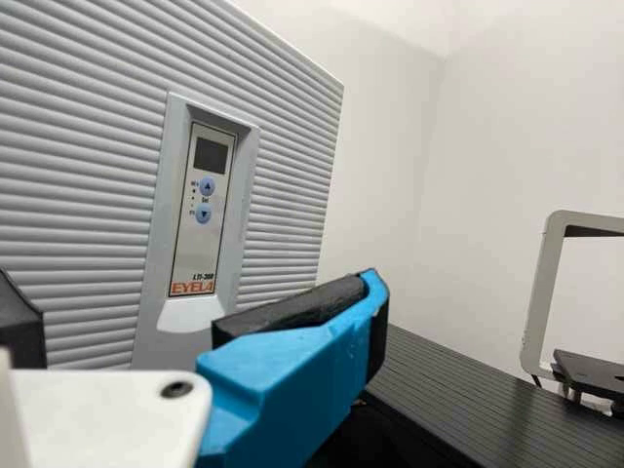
Q: Which of the incubator at <79, 146> and the spot at pixel <525, 154> is at the greater distance from the camera? Answer in a sentence.
A: I think the spot at pixel <525, 154>.
Q: Please compute the straight-line distance between the incubator at <79, 146> and the spot at pixel <449, 272>. Tell me briefly.
A: About 879 mm.
Q: Along the viewing direction, how far away is the spot at pixel <323, 97>? Answer in a sentence.
A: I'd estimate 382 mm.
